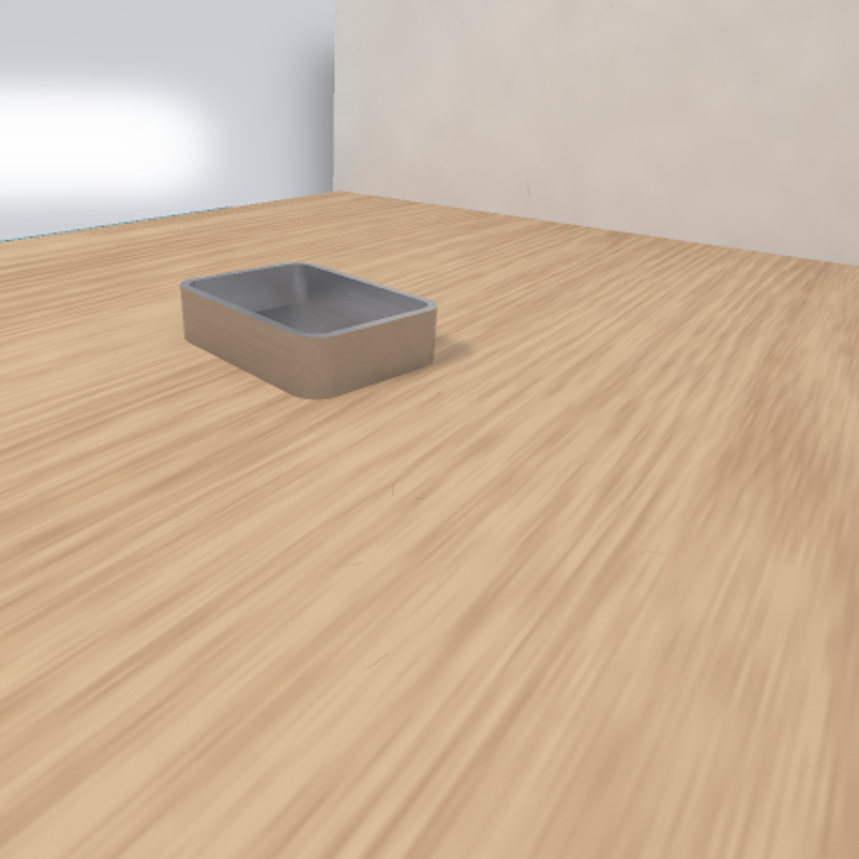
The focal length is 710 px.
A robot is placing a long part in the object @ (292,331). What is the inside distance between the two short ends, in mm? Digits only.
108
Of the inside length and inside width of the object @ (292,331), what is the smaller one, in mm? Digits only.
79
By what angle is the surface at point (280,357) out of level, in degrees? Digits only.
90
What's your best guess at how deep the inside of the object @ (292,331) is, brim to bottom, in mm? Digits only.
24
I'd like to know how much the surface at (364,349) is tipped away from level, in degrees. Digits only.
90
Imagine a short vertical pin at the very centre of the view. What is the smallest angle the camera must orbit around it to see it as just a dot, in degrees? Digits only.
64
